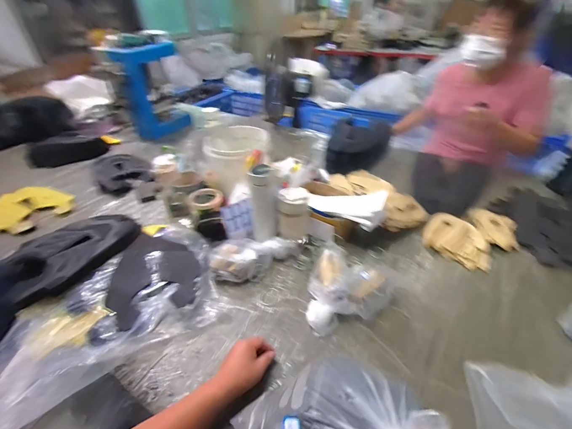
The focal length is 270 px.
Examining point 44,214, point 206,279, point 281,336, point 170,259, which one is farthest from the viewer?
point 44,214

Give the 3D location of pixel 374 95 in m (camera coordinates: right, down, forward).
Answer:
(0.756, -1.019, 2.326)

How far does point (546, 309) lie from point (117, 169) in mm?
1374

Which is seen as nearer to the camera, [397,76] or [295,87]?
[295,87]

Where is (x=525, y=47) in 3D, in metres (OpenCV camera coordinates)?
(0.783, -0.544, 0.887)

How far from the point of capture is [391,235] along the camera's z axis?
0.82 m

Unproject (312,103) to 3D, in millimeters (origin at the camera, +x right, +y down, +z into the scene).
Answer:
(226, -950, 2333)

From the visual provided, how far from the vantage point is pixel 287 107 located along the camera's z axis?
1.50 metres

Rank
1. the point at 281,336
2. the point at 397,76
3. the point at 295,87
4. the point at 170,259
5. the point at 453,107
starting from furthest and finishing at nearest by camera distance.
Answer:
the point at 397,76 → the point at 295,87 → the point at 453,107 → the point at 170,259 → the point at 281,336

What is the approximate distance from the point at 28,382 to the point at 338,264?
0.61 metres

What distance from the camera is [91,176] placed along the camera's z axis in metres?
1.03

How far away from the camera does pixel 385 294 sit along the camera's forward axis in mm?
606

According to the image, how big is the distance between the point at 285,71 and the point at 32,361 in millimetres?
1297

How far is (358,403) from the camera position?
28.4 cm

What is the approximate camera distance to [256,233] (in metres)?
0.78

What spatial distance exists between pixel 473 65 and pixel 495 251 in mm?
710

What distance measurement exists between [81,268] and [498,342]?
3.033ft

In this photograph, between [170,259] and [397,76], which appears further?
[397,76]

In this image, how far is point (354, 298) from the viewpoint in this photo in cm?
58.5

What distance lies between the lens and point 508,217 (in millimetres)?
785

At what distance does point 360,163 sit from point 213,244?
0.69 metres

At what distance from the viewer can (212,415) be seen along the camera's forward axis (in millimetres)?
427
